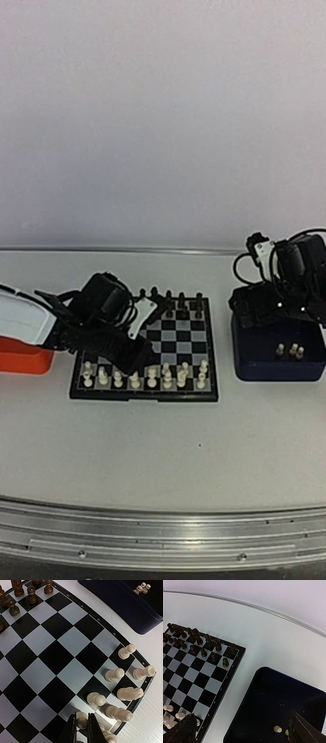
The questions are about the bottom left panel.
Operator: fingers -> the knight at (129, 693): lateral, vertical, depth? A rough figure will do. Spell it out.
Robot: right by five centimetres, up by one centimetre and forward by three centimetres
